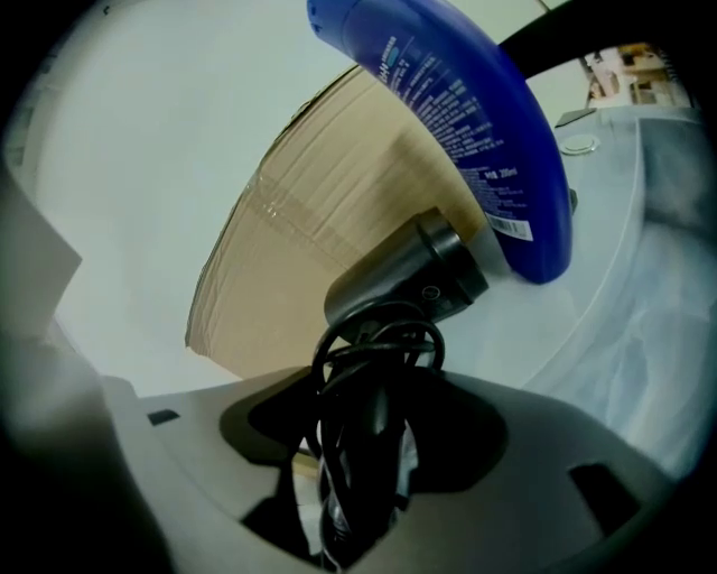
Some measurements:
Compute the depth of the point at 326,161 in camera coordinates. I need it in inches.
Answer:
5.0 inches
How far does the point at 272,256 sit from the point at 494,358, in inches?
Answer:
7.7 inches
How far into the scene is the point at 247,313, counting from the camera, in inches?
Answer:
7.4 inches
The point at 222,362 and the point at 494,358: which is further from the camera?
Answer:
the point at 222,362
Distance of the point at 509,279 relative to the point at 222,362, in inches?
Answer:
15.3 inches
How far back from the lens is the point at 272,256, in inches?
Answer:
6.3 inches
